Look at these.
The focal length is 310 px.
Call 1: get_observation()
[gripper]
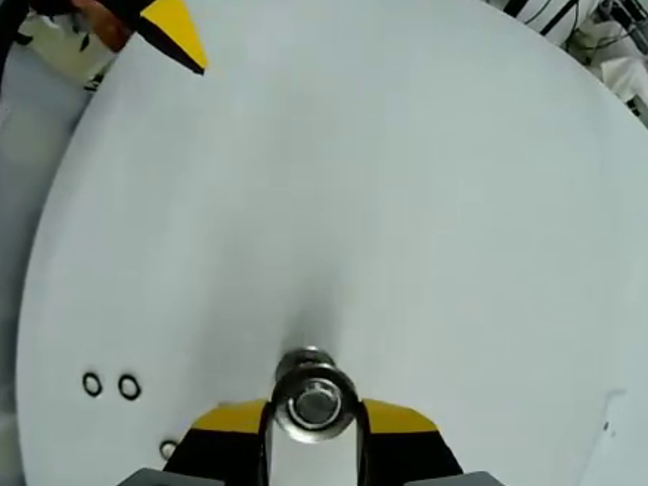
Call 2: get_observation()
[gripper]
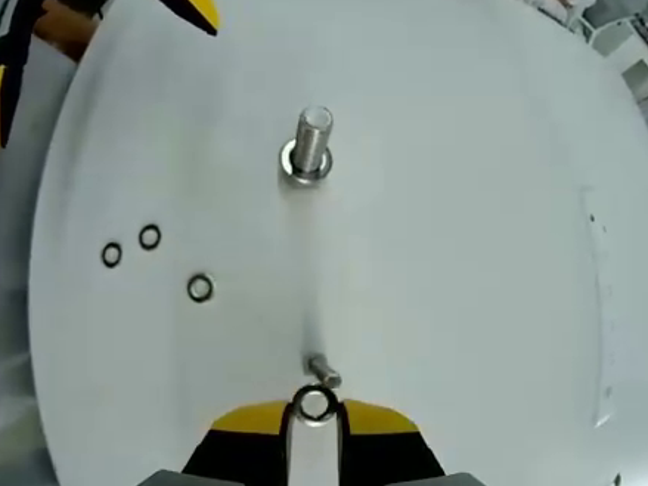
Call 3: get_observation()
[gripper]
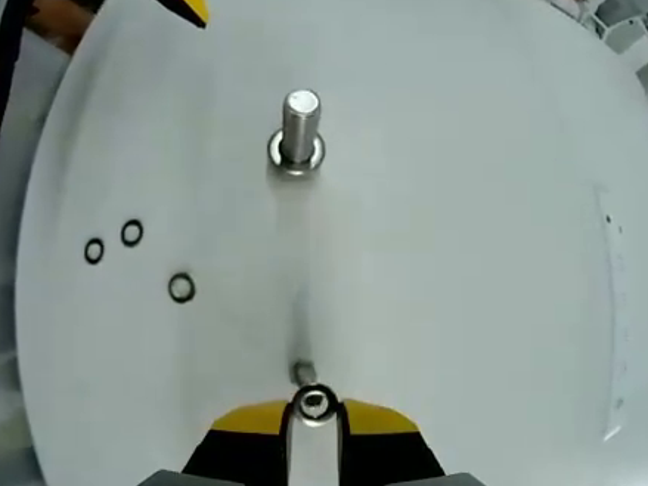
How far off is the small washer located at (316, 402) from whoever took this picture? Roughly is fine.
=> 12 centimetres
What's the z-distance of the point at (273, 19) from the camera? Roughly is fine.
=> 24 centimetres
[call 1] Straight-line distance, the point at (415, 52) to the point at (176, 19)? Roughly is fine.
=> 21 centimetres
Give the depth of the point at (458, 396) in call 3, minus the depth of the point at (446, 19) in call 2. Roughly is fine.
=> -13 centimetres
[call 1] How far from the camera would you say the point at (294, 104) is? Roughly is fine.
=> 21 centimetres
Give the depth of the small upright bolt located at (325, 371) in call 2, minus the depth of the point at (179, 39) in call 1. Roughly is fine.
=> 8 centimetres
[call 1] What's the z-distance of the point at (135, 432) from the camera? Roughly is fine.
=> 16 centimetres
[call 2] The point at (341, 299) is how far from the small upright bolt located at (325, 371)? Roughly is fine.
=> 5 centimetres
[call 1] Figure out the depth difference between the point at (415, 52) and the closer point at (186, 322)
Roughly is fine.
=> 6 centimetres
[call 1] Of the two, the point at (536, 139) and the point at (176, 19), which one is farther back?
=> The point at (536, 139)
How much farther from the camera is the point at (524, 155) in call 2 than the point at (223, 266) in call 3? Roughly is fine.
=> 9 centimetres
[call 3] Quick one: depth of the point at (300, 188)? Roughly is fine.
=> 20 centimetres
